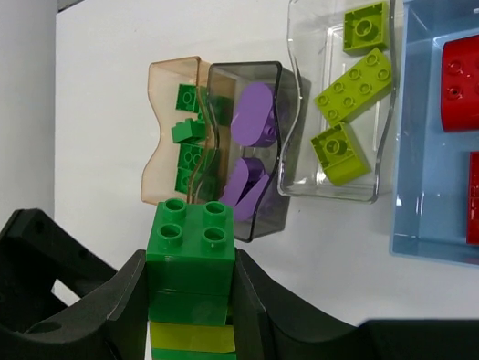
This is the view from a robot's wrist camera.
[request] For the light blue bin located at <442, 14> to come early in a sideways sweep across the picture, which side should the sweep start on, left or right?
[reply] right
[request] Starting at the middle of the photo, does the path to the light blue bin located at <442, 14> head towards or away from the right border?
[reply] towards
